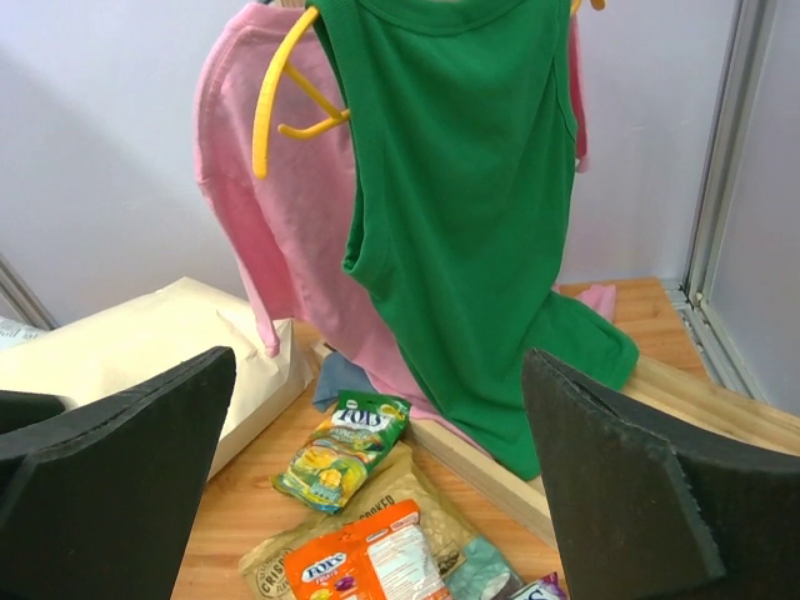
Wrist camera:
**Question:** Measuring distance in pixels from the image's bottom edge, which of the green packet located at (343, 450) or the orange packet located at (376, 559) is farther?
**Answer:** the green packet

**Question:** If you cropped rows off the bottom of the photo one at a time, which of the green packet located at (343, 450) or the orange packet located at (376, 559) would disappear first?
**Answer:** the orange packet

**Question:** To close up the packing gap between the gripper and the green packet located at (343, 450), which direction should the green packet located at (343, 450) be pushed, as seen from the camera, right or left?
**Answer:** right

